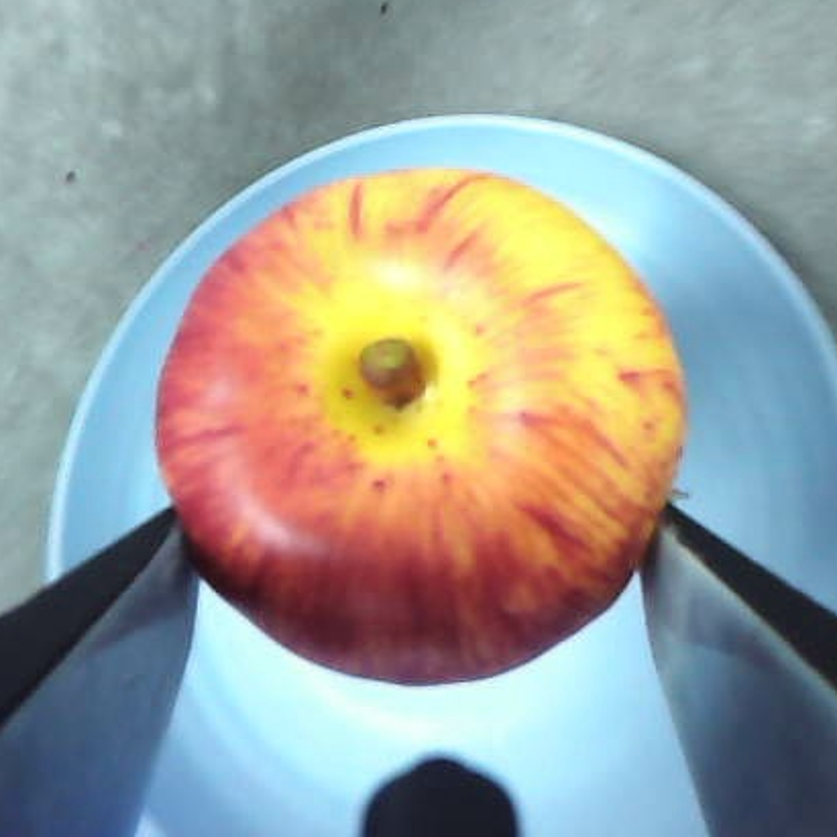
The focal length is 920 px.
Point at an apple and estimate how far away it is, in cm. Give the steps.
Pixel: (422, 418)
Opposite edges: (315, 658), (522, 186)
Span in the image = sqrt((522 - 315)**2 + (658 - 186)**2) = 515 px
Real span ~ 6.4 cm
Distance = focal length * real span / span in the image = 920 * 6.4 / 515 = 11.4 cm
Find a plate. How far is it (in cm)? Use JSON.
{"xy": [282, 744], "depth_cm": 23.0}
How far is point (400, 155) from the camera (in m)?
0.26
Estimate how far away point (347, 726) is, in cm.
22.9
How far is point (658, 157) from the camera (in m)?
0.25
